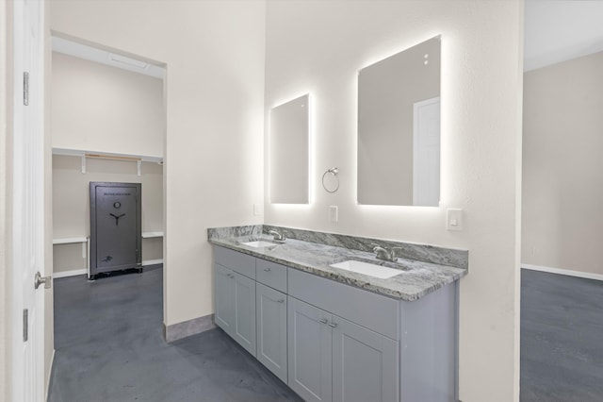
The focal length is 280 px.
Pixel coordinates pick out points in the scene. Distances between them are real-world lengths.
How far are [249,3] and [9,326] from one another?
3.45 metres

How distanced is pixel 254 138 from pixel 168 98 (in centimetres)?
93

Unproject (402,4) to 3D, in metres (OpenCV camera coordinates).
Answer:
(0.70, -1.36, 1.93)

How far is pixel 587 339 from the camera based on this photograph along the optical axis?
2541mm

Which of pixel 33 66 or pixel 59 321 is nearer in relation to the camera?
pixel 33 66

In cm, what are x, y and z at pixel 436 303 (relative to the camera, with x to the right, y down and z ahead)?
(73, 55, 151)

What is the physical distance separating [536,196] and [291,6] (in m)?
5.20

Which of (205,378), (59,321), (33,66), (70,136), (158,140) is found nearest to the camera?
(33,66)

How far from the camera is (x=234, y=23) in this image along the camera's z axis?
2932mm

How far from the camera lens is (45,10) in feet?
5.72

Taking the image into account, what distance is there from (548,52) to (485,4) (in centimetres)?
420

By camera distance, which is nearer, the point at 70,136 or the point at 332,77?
the point at 332,77

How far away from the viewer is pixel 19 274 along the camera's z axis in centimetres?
69

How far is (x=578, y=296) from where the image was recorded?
12.0 ft

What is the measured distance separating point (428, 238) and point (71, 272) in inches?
206

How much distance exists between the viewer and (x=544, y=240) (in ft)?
16.2

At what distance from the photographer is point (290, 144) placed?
284 cm

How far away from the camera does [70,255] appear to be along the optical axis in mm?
4414

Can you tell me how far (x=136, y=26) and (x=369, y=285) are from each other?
277 cm

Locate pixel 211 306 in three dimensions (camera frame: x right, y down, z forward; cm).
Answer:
(-90, 105, 280)

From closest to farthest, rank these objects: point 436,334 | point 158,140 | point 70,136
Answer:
point 436,334, point 70,136, point 158,140

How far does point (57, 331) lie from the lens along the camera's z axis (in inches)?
106

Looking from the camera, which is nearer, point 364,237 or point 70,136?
point 364,237
